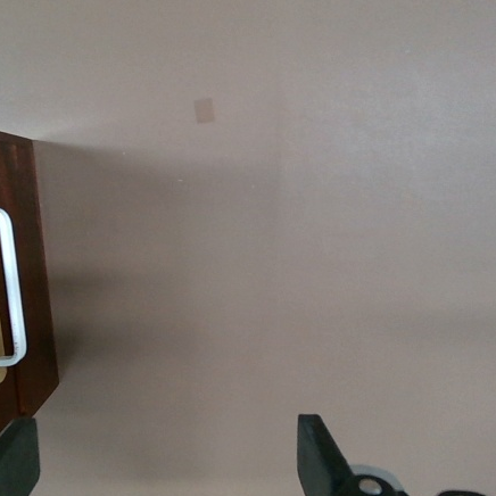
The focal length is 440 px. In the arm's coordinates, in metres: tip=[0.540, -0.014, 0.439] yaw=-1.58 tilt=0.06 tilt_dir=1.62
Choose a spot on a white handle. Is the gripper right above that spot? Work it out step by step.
White handle: at (1, 215)
Spot straight below the gripper: (205, 244)
Gap right in the image ≈ -0.203 m
Gap up in the image ≈ 0.052 m
Image right, in the arm's axes = (cos(yaw), sin(yaw)) = (cos(-1.58), sin(-1.58)) = (-0.009, -1.000)
Image up, in the arm's axes = (-sin(yaw), cos(yaw)) = (1.000, -0.009)
Move = gap right * image right + gap up * image up = -0.203 * (-0.009, -1.000) + 0.052 * (1.000, -0.009) = (0.054, 0.203) m
Goal = tip + move = (0.540, -0.014) + (0.054, 0.203) = (0.594, 0.189) m
Distance to move = sqrt(0.054^2 + 0.203^2) = 0.210 m
Lined up (within 0.02 m)? 0.210 >= 0.02, so no
